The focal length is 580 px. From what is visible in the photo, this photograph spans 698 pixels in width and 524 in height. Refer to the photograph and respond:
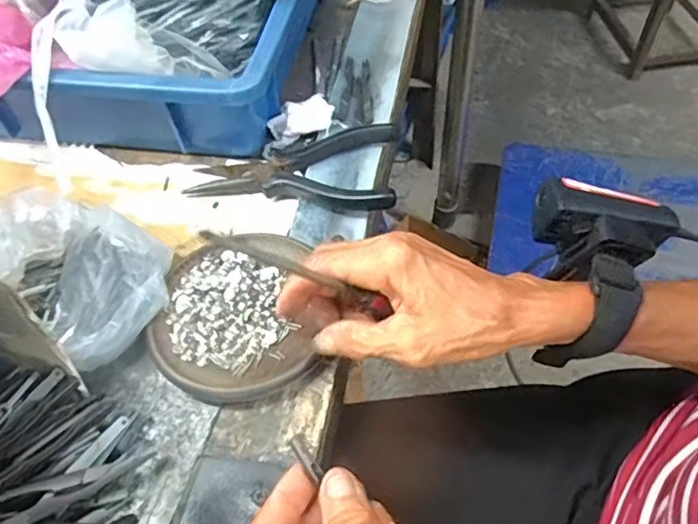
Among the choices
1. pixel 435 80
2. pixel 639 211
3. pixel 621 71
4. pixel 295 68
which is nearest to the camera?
pixel 639 211

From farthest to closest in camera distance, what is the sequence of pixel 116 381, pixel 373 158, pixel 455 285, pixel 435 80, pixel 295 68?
pixel 435 80 > pixel 295 68 > pixel 373 158 > pixel 116 381 > pixel 455 285

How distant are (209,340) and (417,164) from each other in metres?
1.056

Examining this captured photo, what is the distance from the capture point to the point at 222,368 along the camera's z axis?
0.331 meters

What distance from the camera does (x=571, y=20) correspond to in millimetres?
1669

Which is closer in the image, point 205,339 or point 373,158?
point 205,339

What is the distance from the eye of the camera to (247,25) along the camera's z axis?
0.450 meters

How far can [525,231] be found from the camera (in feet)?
3.486

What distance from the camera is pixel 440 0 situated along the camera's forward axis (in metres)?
1.043

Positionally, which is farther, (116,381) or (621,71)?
(621,71)

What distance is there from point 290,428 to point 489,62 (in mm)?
1445

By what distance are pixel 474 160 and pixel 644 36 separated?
58.8cm

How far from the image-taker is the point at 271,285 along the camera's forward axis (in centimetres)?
36.2

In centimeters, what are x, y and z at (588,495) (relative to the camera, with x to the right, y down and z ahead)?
(14.9, 14.5, 36.3)

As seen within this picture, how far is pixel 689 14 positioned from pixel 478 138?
714mm

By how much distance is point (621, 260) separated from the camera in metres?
0.300

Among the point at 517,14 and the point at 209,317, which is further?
the point at 517,14

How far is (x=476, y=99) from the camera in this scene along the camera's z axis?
147.1 cm

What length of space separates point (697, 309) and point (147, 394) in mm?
300

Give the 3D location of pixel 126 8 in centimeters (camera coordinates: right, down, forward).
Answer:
(-15.3, -17.4, 40.1)

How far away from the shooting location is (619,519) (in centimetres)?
32.1

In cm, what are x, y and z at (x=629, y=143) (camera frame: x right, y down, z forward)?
(64.5, -27.3, 134.5)

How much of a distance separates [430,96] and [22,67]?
0.896m
